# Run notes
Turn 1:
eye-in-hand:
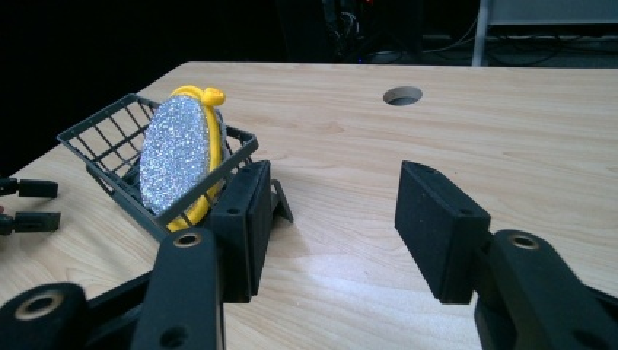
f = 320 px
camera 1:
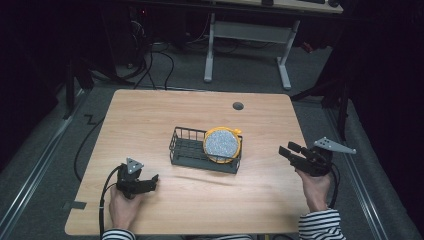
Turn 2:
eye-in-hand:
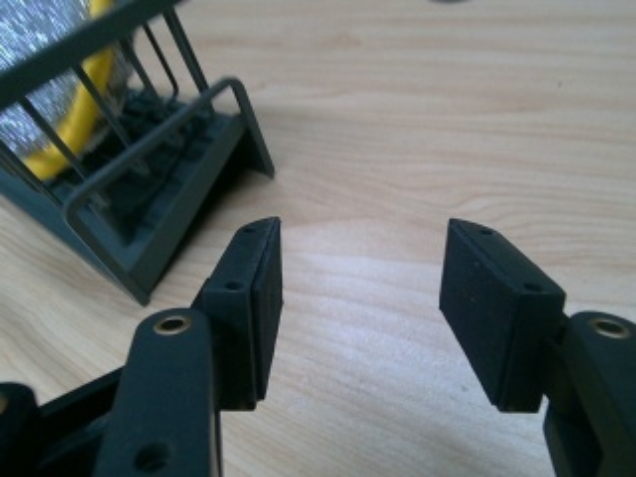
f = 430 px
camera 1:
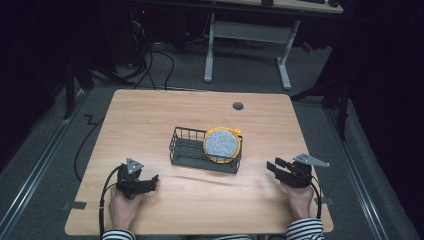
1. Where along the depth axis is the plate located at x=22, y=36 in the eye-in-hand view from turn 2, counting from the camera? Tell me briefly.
Estimated at 171 millimeters.
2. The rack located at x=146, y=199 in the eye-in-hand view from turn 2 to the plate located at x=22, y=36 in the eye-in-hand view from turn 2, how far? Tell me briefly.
Just about 77 millimeters.
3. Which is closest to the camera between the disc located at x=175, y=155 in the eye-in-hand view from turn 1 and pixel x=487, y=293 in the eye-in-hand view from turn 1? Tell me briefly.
Pixel x=487, y=293 in the eye-in-hand view from turn 1 is in front.
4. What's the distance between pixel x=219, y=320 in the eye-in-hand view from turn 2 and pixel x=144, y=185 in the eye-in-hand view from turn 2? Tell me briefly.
I get 137 millimeters.
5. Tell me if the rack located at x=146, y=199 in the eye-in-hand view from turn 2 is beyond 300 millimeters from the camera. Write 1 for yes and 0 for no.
0
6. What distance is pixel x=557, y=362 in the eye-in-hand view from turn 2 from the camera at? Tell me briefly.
It's about 72 millimeters away.
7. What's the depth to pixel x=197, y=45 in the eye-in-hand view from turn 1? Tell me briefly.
Roughly 1303 millimeters from the viewpoint.
